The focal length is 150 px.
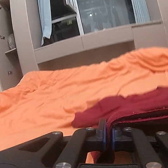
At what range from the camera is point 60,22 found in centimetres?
268.3

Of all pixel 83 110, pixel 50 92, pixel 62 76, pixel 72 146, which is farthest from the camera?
pixel 62 76

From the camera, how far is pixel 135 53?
1.116m

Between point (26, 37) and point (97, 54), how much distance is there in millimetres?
1073

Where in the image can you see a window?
[95, 1]

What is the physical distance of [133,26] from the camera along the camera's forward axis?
1.877 m

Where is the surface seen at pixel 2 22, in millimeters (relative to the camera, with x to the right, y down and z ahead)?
(-1385, -986, 2147)

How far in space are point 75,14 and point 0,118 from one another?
2.332m

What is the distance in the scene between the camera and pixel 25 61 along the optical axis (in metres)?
2.128

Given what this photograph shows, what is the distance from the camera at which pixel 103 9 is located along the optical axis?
2691mm

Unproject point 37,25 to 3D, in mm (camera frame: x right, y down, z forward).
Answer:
(-780, -935, 2297)

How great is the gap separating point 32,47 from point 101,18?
1.426 m

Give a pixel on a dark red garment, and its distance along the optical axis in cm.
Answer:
(150, 99), 48.2 cm

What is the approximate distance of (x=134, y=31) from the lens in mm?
1891

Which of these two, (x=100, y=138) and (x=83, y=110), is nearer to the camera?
(x=100, y=138)

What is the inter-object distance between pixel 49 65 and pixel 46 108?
1568mm

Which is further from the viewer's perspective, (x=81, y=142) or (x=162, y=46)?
(x=162, y=46)

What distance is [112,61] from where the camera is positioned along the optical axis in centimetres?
117.4

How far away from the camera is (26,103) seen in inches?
36.64

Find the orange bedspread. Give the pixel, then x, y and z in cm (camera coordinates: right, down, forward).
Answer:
[45,91], at (-30.3, 5.9, 119.1)
